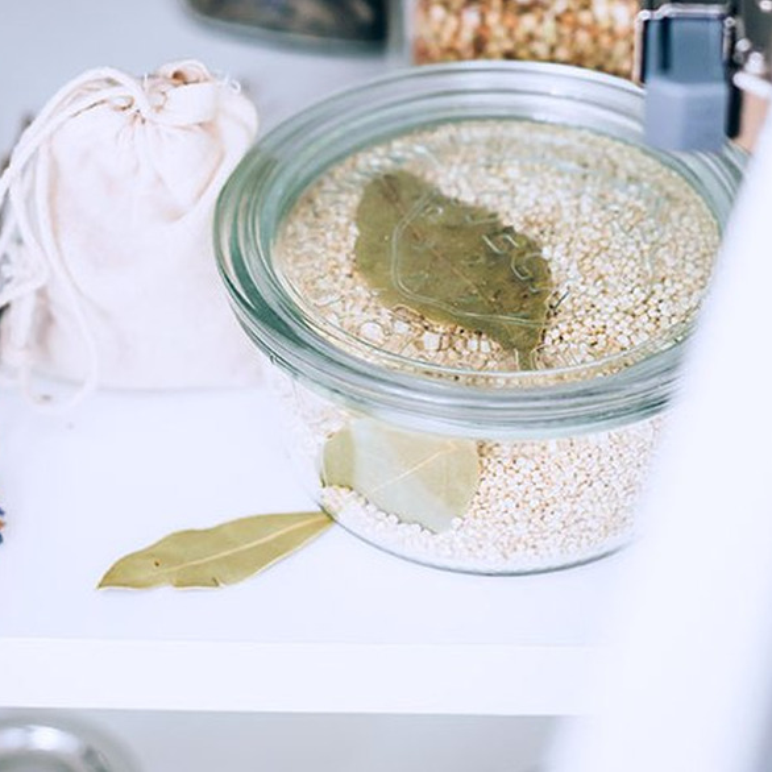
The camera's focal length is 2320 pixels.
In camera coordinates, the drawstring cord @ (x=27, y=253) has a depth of 51.0 centimetres.
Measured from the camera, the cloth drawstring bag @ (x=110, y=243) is 50.7 centimetres away.
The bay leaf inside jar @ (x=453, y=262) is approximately 2.6 centimetres in width.
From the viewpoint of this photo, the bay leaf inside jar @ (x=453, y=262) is 48.6 centimetres away.
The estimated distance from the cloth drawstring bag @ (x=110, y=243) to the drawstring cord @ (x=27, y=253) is 1.9 centimetres.
